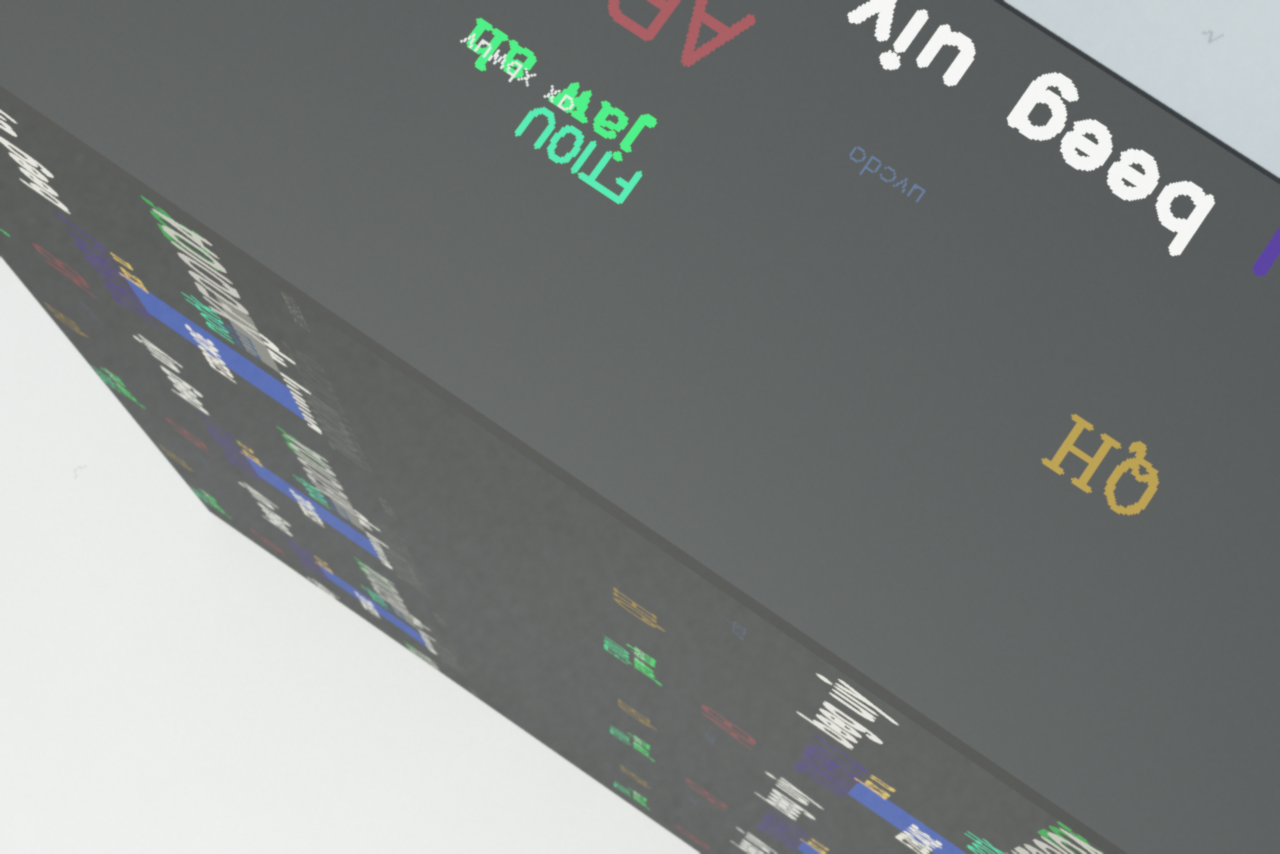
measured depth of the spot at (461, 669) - 18.7 inches
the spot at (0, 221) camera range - 12.3 inches
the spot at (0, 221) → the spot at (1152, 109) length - 5.5 inches
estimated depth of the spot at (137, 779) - 20.1 inches
